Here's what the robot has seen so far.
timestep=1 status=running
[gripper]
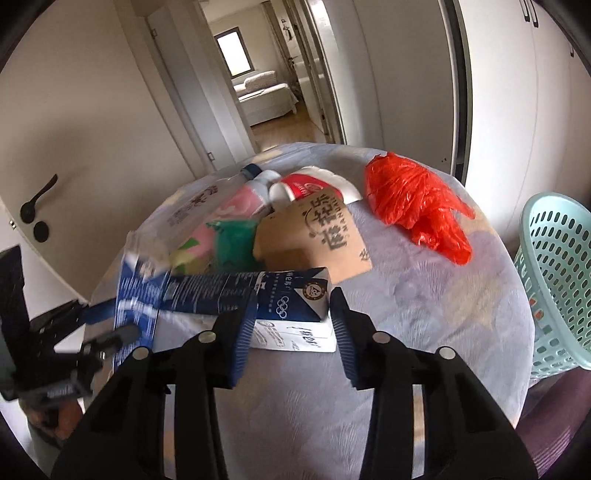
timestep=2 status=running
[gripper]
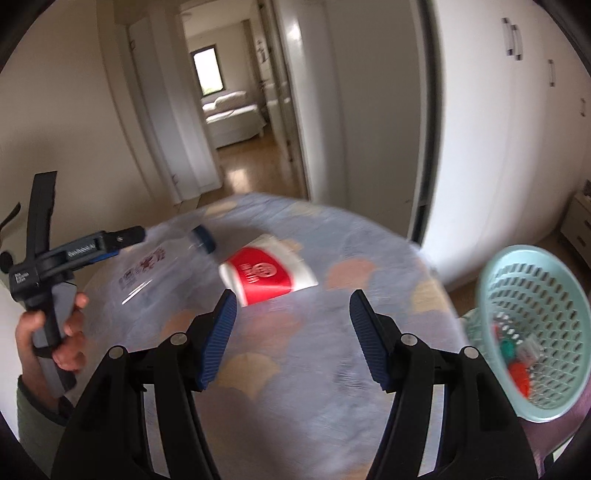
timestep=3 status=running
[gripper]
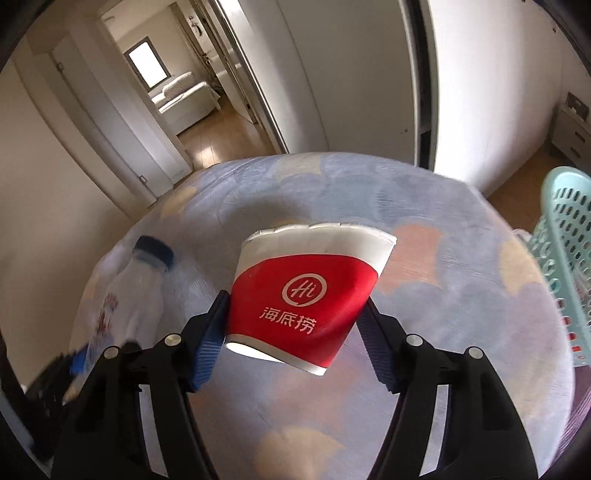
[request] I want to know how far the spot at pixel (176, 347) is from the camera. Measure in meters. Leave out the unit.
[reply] 0.069
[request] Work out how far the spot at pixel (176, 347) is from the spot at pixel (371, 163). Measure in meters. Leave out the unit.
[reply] 0.188
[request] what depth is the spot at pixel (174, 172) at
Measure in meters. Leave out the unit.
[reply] 1.912
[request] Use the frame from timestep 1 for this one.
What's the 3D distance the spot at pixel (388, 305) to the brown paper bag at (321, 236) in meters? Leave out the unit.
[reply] 0.074
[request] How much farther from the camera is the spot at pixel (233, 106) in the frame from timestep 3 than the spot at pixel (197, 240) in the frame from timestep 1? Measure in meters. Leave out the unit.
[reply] 2.428
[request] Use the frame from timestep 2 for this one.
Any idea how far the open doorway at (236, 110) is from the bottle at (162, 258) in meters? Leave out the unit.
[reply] 3.897
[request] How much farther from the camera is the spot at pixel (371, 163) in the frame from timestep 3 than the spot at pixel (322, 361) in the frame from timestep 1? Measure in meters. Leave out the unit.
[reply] 0.035
